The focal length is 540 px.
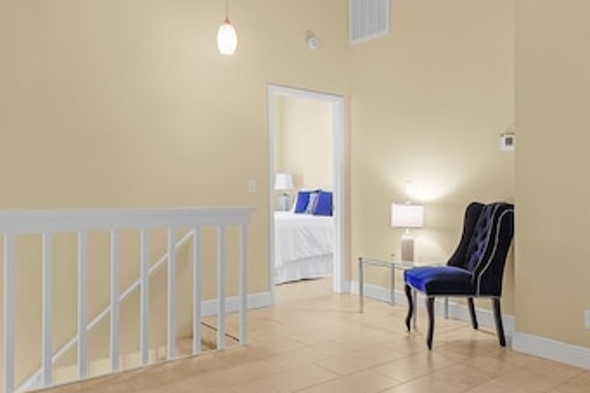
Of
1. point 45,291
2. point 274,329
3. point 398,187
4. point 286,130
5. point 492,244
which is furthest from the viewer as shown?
point 286,130

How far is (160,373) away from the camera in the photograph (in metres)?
3.42

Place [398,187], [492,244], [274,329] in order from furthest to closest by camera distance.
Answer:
1. [398,187]
2. [274,329]
3. [492,244]

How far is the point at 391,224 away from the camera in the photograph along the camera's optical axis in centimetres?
509

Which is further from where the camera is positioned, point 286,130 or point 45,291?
point 286,130

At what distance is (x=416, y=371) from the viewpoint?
328 centimetres

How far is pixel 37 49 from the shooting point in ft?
14.6

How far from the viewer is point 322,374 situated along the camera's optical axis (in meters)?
3.31

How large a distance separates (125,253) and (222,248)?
1.34 m

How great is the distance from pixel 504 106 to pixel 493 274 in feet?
4.59

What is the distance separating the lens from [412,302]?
4288 millimetres

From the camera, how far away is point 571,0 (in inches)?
127

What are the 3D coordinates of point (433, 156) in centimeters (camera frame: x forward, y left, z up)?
(490, -130, 37)

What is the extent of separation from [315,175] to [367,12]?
147 inches

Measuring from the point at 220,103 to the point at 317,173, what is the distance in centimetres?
390

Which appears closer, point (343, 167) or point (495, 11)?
point (495, 11)

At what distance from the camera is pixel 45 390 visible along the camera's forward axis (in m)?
3.16

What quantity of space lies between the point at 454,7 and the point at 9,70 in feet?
11.8

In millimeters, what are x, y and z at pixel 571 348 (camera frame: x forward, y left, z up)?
(3240, -1770, -974)

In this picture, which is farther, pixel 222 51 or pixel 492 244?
pixel 222 51

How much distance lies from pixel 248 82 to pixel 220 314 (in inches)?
99.1

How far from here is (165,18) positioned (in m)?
4.97

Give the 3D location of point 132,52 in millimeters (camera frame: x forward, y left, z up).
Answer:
(4837, 1347, 1218)
